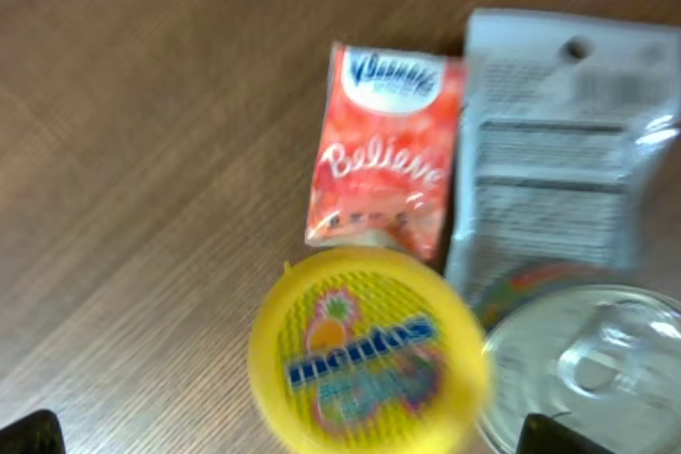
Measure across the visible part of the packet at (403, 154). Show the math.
Actual span: about 4.7 cm
Opposite edges: (321, 142), (451, 162)
Span in the image = sqrt((451 - 321)^2 + (162 - 142)^2) = 132 px
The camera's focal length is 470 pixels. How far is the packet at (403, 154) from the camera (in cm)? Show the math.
Depth = focal length * actual span / span in the image = 470 * 4.7 / 132 = 16.7 cm
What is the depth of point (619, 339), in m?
0.155
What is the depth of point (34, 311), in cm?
21.6
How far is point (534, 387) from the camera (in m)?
0.161
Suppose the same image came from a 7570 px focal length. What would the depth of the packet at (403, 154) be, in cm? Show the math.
Depth = focal length * actual span / span in the image = 7570 * 4.7 / 132 = 269.5 cm
